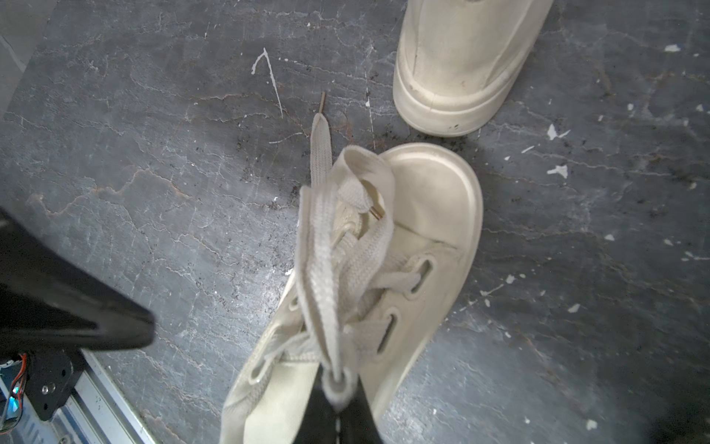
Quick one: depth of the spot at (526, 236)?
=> ~163 mm
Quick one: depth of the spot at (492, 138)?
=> ~174 mm
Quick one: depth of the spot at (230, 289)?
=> ~219 mm
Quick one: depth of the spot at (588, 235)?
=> ~154 mm
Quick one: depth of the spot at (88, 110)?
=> ~293 mm
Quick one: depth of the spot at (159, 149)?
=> ~257 mm
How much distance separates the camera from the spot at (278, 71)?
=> ~226 mm
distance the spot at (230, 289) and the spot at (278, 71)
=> ~187 mm
